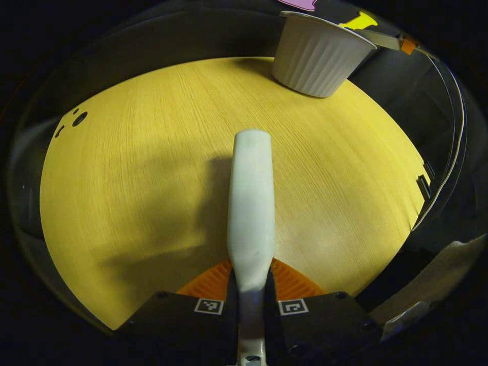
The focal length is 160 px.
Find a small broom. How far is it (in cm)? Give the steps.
Pixel: (250, 203)
Opposite edges: (227, 247), (274, 247)
Apparent size = 274 - 227 = 47 px
Actual size ~ 3.1 cm
Distance = focal length * actual size / apparent size = 160 * 3.1 / 47 = 10.6 cm
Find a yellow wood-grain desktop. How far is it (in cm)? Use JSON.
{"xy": [138, 168], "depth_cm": 17.1}
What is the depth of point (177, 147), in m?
0.191
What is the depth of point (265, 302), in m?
0.079
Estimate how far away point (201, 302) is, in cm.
6.1
